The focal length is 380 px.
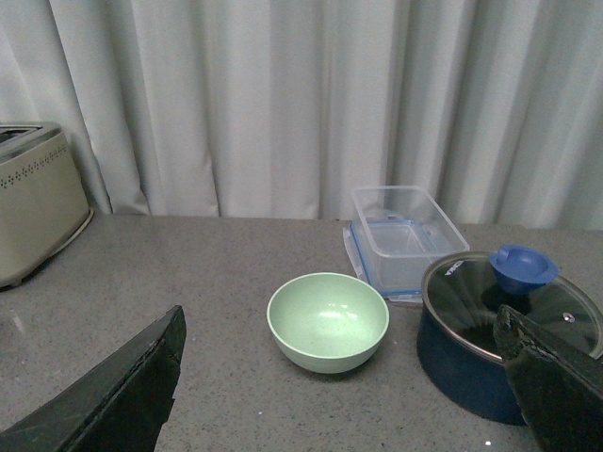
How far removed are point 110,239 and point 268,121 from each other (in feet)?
1.12

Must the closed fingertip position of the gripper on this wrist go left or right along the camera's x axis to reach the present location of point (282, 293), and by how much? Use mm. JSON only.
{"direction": "left", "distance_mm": 31}

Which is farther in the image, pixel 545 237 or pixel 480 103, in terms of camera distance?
pixel 545 237

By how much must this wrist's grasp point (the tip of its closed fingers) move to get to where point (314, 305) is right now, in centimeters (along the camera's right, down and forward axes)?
(0.7, 7.0, 36.6)

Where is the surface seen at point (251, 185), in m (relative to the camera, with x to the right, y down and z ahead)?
(-0.091, -0.081, 0.677)

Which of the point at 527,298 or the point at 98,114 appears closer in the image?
the point at 527,298

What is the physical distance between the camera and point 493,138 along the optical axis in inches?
24.38

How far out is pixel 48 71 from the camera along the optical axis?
58.2 centimetres

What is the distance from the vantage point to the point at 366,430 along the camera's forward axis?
0.35 m

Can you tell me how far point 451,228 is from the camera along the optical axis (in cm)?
53.7

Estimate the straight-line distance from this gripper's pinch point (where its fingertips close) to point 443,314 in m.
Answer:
0.30

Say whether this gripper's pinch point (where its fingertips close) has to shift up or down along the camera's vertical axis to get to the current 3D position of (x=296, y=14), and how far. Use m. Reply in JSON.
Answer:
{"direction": "up", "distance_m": 0.333}

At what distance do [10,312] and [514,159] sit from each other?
820 mm

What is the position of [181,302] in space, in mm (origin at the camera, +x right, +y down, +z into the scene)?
(-164, 98, 508)

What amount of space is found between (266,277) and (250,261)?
5.1cm

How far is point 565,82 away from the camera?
57.4cm

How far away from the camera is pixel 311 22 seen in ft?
1.78

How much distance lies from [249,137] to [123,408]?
590 millimetres

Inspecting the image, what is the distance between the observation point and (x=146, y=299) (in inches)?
20.31

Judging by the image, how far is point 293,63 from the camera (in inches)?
22.33

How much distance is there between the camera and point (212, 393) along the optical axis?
38.7cm

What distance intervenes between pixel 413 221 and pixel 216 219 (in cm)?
36.3

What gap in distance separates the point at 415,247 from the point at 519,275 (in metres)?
0.28

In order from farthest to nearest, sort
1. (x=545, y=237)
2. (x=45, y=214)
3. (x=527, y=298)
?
(x=545, y=237)
(x=45, y=214)
(x=527, y=298)

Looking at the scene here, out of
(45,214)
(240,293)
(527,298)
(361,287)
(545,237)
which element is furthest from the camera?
(545,237)

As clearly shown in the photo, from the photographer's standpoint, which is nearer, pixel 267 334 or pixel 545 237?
pixel 267 334

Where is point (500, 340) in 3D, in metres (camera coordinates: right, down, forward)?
(0.052, 0.029, 0.098)
